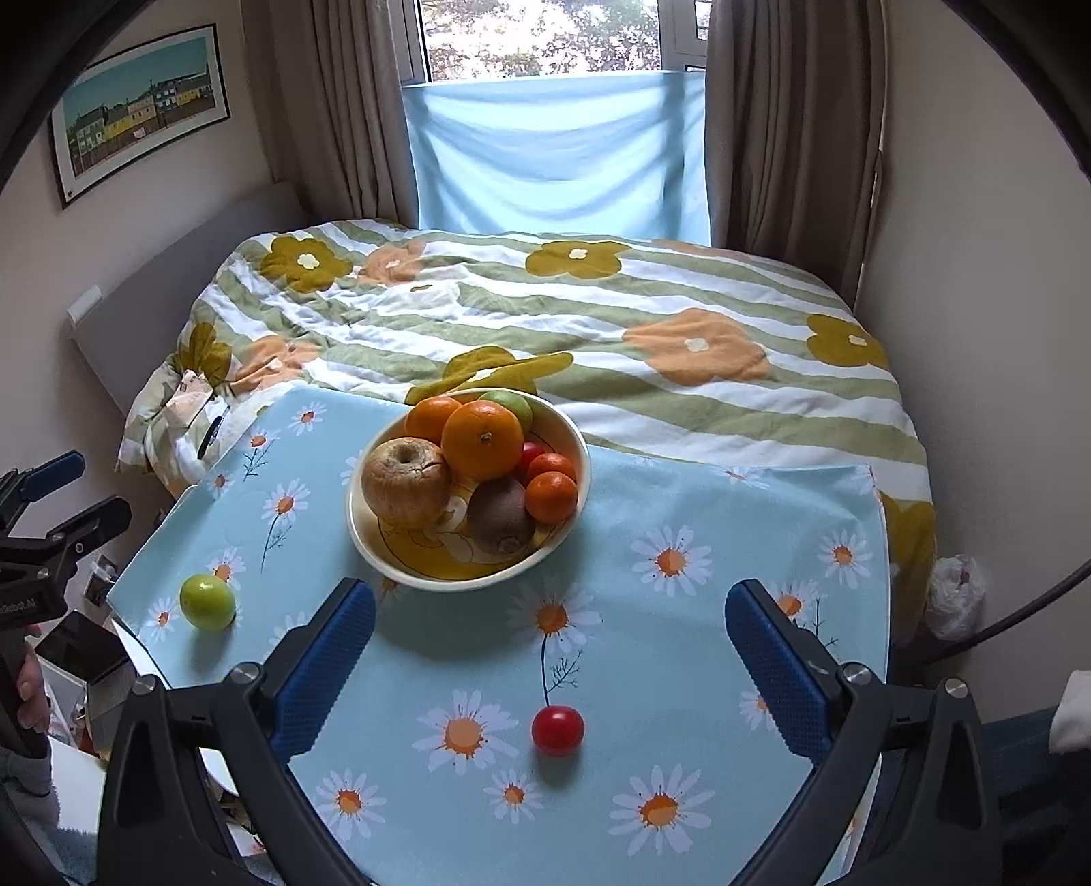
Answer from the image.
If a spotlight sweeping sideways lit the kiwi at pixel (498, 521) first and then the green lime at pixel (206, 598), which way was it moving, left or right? Left.
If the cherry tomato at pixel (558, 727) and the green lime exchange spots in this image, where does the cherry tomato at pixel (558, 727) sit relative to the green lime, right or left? Left.
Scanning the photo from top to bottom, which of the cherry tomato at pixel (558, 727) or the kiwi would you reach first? The kiwi.
